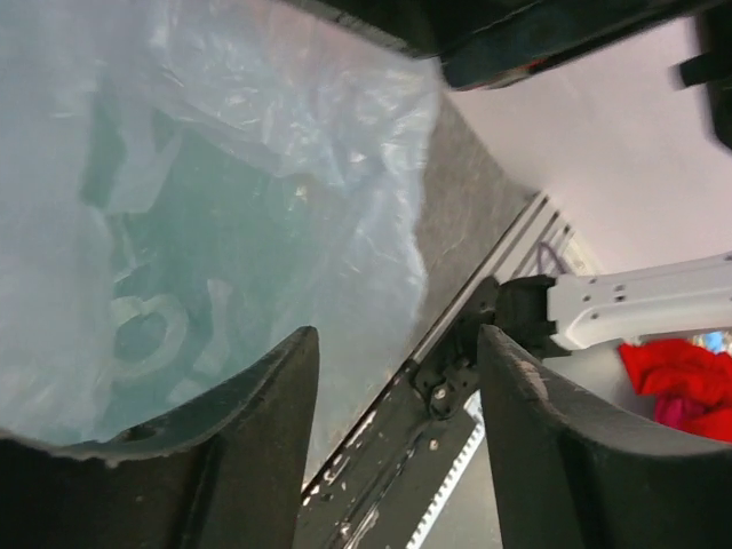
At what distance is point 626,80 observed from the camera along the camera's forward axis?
1.938 ft

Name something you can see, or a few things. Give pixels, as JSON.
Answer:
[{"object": "crinkled trash bag", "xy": [196, 150]}, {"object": "trash bin", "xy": [196, 276]}]

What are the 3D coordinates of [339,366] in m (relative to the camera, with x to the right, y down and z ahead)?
(-0.026, 0.093, 0.502)

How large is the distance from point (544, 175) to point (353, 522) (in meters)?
0.551

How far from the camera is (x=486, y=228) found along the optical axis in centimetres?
67.5

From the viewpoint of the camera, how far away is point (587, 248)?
2.525 ft

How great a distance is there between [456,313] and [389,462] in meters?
0.195

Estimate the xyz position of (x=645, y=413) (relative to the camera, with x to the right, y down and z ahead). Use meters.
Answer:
(0.444, 0.221, 0.748)

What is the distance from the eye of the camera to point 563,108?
0.658 metres

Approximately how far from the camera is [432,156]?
66.0cm

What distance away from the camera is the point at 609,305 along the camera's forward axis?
43.2cm

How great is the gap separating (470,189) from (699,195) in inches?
11.85

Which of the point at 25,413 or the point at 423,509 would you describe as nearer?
the point at 25,413

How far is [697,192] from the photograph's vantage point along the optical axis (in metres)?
0.618

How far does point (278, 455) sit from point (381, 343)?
0.438 metres

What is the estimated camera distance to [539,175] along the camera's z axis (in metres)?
0.742

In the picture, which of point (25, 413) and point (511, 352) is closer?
point (511, 352)
